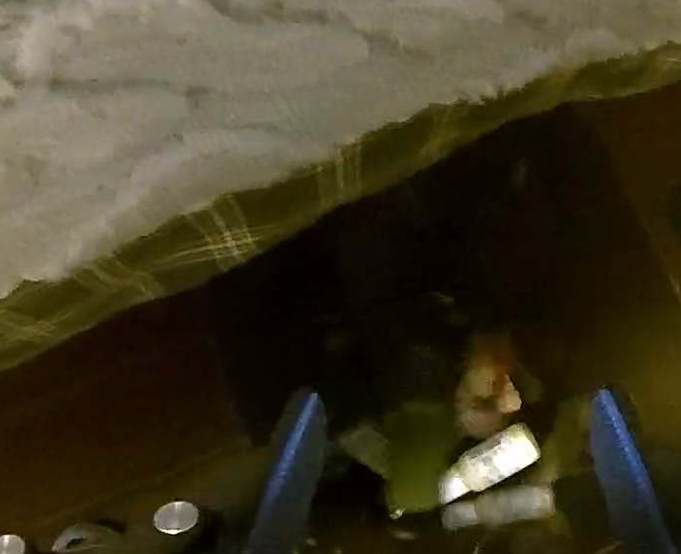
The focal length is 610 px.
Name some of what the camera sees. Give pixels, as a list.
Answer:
- dark bin [463,292]

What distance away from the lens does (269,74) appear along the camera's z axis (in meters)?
0.107

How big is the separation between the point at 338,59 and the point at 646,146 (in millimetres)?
479

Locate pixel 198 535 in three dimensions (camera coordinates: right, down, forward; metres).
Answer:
(-0.021, 0.036, 0.079)

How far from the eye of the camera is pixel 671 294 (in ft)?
0.827

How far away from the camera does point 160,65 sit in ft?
0.309

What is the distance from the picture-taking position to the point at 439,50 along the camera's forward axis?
0.394 ft

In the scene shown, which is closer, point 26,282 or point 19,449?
point 26,282

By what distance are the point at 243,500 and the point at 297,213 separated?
0.115 metres

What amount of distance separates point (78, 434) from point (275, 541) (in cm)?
37.8

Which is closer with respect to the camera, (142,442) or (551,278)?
(551,278)

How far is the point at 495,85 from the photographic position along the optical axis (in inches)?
5.59

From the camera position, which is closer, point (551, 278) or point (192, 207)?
point (192, 207)

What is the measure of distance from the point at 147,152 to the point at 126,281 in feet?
0.246

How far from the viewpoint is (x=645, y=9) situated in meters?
0.128

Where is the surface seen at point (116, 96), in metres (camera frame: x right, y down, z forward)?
(-0.039, -0.030, 0.096)

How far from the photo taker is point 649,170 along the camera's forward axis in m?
0.487

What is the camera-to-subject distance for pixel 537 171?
267 mm
